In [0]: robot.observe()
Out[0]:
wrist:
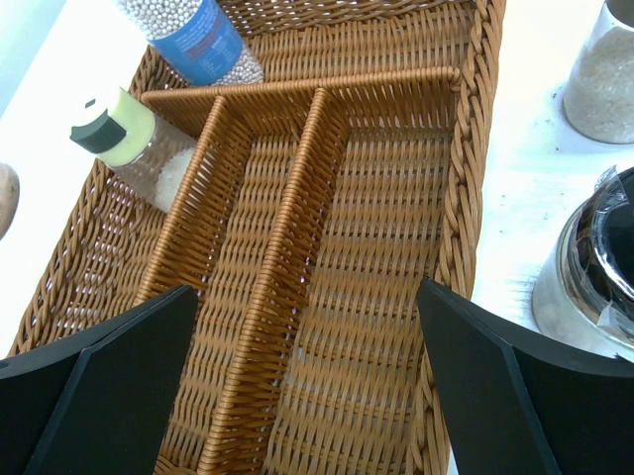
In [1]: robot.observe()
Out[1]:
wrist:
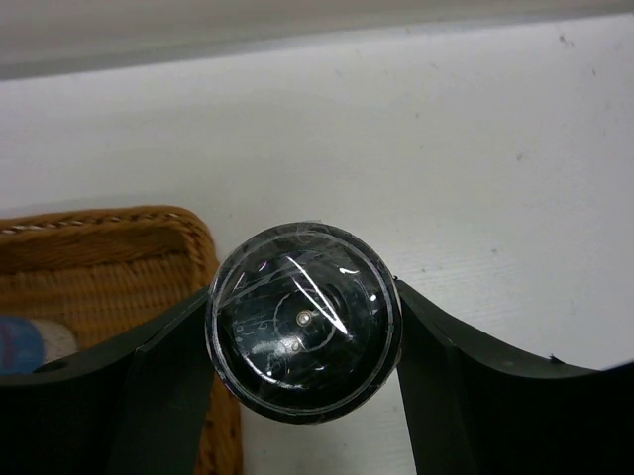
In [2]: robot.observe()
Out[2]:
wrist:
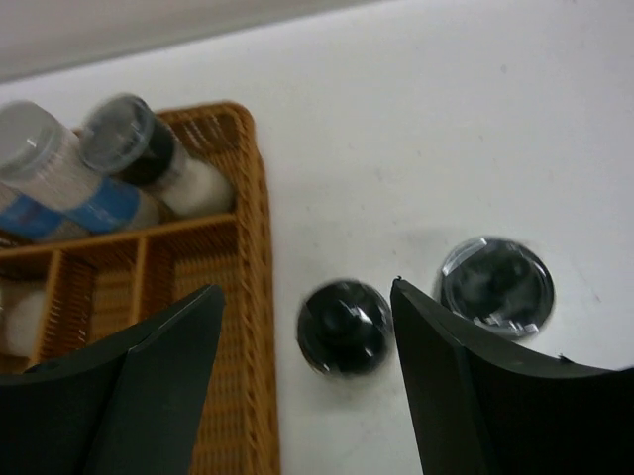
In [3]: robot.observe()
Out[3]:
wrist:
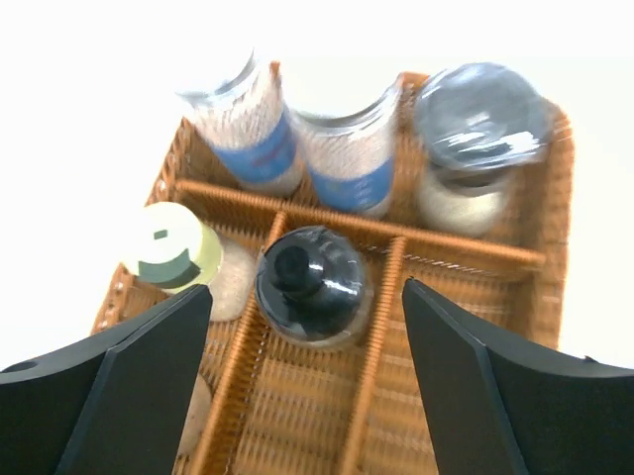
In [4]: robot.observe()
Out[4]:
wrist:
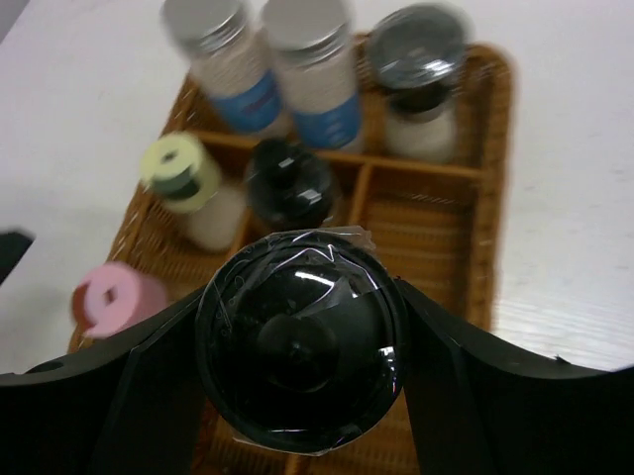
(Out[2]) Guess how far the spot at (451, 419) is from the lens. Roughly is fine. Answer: 8 centimetres
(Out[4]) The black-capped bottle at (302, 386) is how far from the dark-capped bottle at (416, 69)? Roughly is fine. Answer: 21 centimetres
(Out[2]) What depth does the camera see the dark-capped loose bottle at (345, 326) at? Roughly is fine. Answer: 21 centimetres
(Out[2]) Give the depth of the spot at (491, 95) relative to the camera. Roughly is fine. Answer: 40 centimetres
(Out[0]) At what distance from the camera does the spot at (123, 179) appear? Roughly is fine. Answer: 28 centimetres
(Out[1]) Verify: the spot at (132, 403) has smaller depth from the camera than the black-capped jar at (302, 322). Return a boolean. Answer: true
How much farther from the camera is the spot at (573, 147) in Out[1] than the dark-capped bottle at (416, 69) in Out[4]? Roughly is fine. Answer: 10 centimetres
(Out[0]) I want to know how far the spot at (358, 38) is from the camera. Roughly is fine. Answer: 32 centimetres
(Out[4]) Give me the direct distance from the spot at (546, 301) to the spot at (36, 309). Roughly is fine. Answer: 47 centimetres
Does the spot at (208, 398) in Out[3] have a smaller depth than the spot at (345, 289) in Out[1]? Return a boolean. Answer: false
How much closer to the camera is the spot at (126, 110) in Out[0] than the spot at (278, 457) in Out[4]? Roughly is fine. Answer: 4 centimetres
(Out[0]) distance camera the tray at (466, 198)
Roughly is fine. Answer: 18 centimetres
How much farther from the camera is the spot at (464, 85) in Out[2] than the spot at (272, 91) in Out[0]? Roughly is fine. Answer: 14 centimetres
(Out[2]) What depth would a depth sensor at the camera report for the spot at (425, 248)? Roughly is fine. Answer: 35 centimetres
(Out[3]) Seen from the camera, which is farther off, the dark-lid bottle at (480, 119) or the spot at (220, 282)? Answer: the spot at (220, 282)
